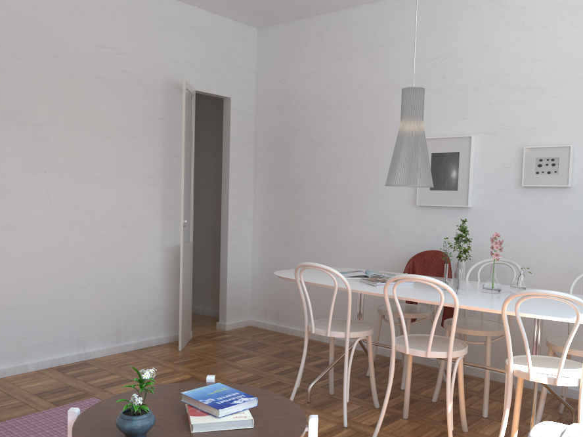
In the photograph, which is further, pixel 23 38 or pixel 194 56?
pixel 194 56

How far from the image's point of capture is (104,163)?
4.51 meters

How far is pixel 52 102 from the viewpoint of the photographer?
13.7 feet

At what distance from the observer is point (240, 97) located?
220 inches

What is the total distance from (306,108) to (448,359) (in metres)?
3.01

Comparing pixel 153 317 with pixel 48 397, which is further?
pixel 153 317

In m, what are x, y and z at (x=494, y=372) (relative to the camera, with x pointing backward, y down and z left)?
(-4.17, 1.12, -1.47)

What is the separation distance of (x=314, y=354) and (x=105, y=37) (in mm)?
2977

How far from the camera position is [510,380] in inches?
105

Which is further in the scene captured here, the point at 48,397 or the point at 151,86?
the point at 151,86

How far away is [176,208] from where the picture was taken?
505cm

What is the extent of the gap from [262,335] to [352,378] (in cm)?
142

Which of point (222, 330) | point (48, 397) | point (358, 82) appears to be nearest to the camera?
point (48, 397)

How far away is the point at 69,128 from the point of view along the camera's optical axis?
14.1ft

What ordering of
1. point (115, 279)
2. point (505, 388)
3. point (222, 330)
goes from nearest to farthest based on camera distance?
point (505, 388)
point (115, 279)
point (222, 330)

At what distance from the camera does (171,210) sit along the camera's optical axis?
502 centimetres

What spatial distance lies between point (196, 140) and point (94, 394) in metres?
3.30

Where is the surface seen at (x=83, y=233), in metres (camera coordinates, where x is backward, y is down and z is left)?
(-4.40, 0.12, 1.57)

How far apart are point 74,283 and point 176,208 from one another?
1.09 m

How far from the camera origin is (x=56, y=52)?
420cm

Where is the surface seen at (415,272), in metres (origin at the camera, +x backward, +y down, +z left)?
(-4.36, 0.41, -0.93)

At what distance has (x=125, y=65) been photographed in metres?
4.62

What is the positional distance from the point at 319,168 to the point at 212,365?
1968 mm
